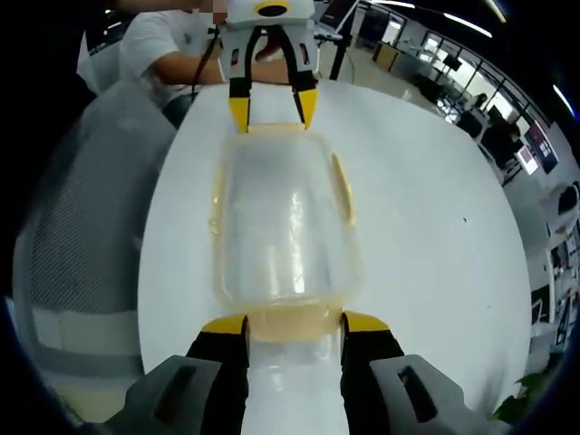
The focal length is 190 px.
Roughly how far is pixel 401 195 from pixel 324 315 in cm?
26.9

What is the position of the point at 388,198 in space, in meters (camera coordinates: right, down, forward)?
(0.156, -0.043, 0.286)

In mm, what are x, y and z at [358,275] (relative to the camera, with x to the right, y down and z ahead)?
(81, 65, 224)

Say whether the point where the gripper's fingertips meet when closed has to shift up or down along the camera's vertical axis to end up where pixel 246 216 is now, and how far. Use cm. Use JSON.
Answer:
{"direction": "up", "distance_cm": 6.4}

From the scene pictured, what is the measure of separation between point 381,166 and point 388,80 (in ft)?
13.507

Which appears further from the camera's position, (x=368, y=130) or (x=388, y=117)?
(x=388, y=117)

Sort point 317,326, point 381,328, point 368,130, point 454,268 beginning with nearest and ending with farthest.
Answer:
point 381,328 < point 317,326 < point 454,268 < point 368,130

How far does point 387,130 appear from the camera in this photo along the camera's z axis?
15.10 inches

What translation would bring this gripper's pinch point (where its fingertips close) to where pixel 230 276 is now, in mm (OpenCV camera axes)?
(-75, -1, 57)

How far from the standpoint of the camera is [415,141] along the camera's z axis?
1.289 feet

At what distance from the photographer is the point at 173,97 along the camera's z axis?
502mm

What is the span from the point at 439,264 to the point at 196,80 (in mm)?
696

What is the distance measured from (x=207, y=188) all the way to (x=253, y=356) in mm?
222

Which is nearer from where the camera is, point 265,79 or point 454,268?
point 454,268

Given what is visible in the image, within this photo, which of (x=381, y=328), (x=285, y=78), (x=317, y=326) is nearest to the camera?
(x=381, y=328)

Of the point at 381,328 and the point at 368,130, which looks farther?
the point at 368,130

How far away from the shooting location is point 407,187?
12.10 inches

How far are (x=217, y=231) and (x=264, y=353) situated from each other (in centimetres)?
14.8

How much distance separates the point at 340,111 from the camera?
38.4cm

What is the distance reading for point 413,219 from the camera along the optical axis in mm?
276

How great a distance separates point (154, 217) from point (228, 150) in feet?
0.505

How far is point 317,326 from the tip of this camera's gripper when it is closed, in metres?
0.019

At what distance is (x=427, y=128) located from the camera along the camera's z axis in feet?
1.511

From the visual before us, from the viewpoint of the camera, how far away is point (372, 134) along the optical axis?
1.189 feet

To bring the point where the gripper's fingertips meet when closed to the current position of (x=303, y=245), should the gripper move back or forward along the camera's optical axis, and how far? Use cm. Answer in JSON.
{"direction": "forward", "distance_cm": 7.1}

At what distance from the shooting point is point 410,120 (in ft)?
1.484

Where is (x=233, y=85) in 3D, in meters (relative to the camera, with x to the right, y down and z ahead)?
(-0.063, -0.146, 0.157)
